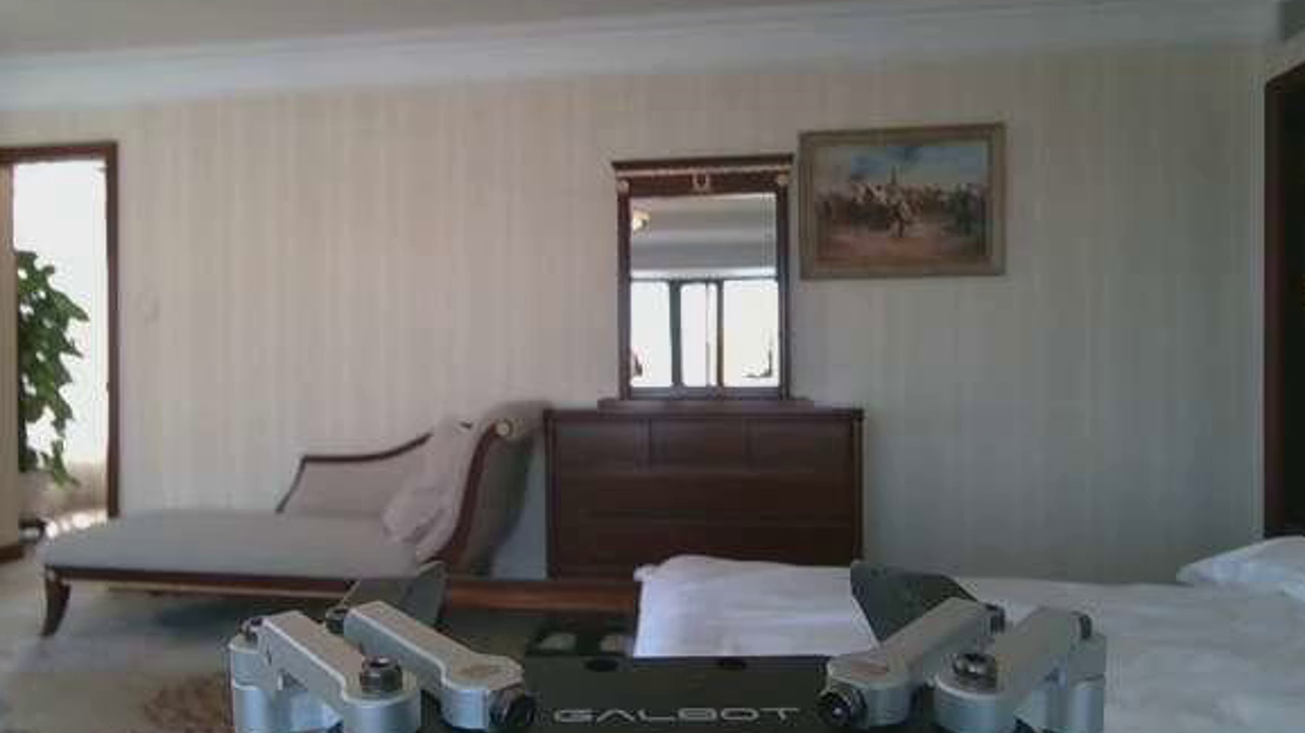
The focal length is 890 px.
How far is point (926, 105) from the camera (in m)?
3.552
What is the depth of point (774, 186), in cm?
359.4
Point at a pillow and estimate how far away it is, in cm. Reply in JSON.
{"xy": [419, 505], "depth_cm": 333.4}
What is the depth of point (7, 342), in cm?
443.3
